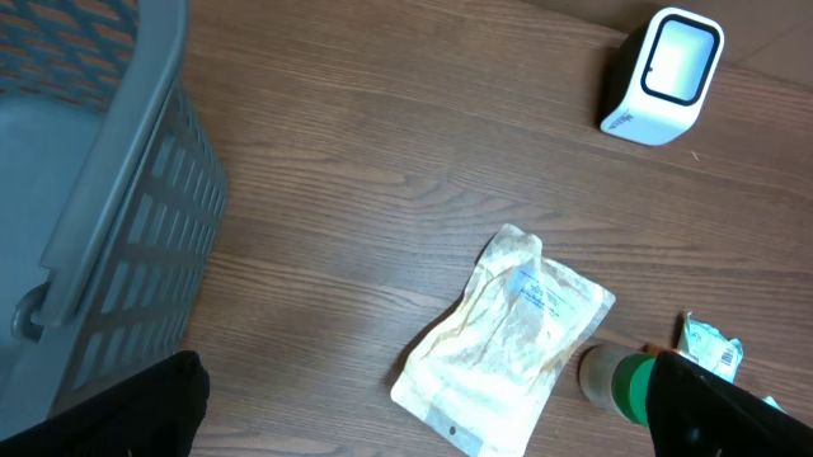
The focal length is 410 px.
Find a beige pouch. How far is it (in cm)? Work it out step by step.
Location: (487, 362)
Edges: (453, 311), (553, 382)
Size in the image = √((553 - 453)² + (382 - 311)²) = 123 px
Physical size ≈ 12.3 cm
Depth = focal length · physical size / size in the image = 410 · 12.3 / 123 = 41.0 cm
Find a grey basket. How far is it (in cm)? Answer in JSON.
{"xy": [114, 177], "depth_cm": 15.7}
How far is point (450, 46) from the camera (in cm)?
48.7
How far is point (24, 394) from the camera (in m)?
0.15
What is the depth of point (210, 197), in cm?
34.6
